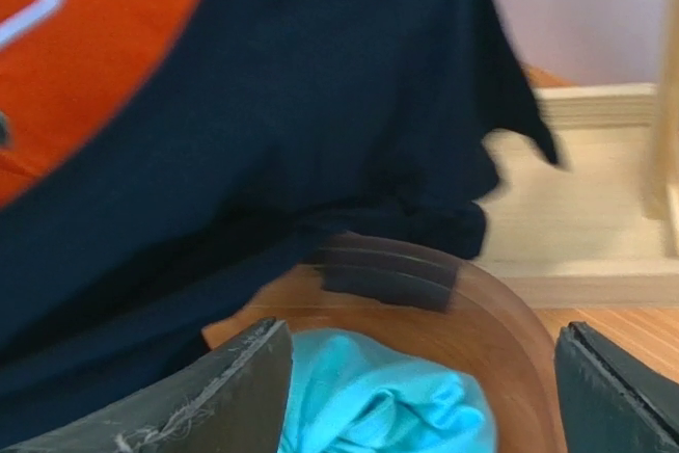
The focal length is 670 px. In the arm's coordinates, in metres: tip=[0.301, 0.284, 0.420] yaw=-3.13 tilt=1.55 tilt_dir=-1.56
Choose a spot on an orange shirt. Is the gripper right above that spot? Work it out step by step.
Orange shirt: pixel (68, 74)
Going straight down, the gripper lands: below the image
Error right in the image ≈ -0.271 m
Error up in the image ≈ 0.310 m
Image right, in the arm's axes = (cos(yaw), sin(yaw)) = (cos(-3.13), sin(-3.13)) = (-1.000, -0.012)
Image up, in the arm's axes = (-sin(yaw), cos(yaw)) = (0.012, -1.000)
Move = error right × image right + error up × image up = -0.271 × (-1.000, -0.012) + 0.310 × (0.012, -1.000) = (0.275, -0.307) m
New position = tip + move = (0.301, 0.284) + (0.275, -0.307) = (0.576, -0.023) m
Length of the move = √(0.275² + (-0.307)²) = 0.412 m
Lined up (within 0.02 m)? 0.412 ≥ 0.02, so no
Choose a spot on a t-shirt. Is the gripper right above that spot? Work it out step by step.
T-shirt: pixel (330, 91)
Going straight down, the gripper lands: below the image
Error right in the image ≈ -0.060 m
Error up in the image ≈ 0.197 m
Image right, in the arm's axes = (cos(yaw), sin(yaw)) = (cos(-3.13), sin(-3.13)) = (-1.000, -0.012)
Image up, in the arm's axes = (-sin(yaw), cos(yaw)) = (0.012, -1.000)
Move = error right × image right + error up × image up = -0.060 × (-1.000, -0.012) + 0.197 × (0.012, -1.000) = (0.062, -0.196) m
New position = tip + move = (0.301, 0.284) + (0.062, -0.196) = (0.363, 0.088) m
Length of the move = √(0.062² + (-0.196)²) = 0.206 m
Lined up (within 0.02 m)? 0.206 ≥ 0.02, so no
